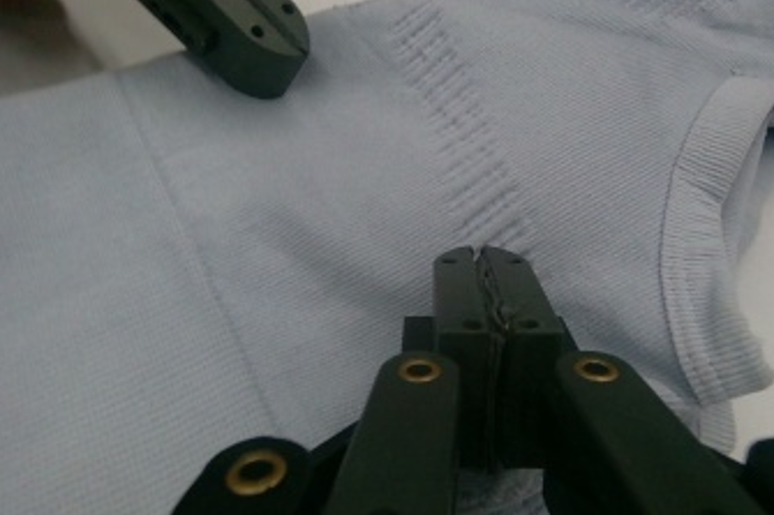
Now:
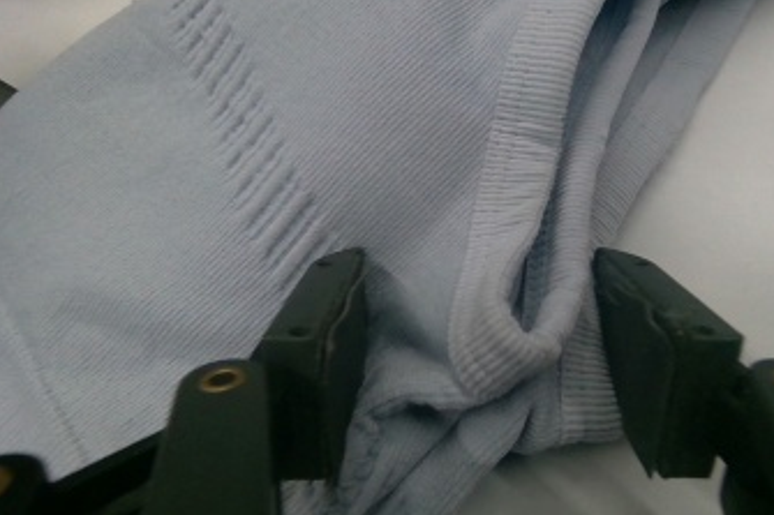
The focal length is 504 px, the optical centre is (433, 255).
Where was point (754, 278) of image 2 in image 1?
out of view
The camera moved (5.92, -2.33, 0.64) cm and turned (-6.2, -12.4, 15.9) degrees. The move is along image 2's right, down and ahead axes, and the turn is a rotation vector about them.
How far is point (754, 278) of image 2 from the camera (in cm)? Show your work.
Same point in image 1: out of view, so can't triangulate
Estimated depth: about 10.6 cm
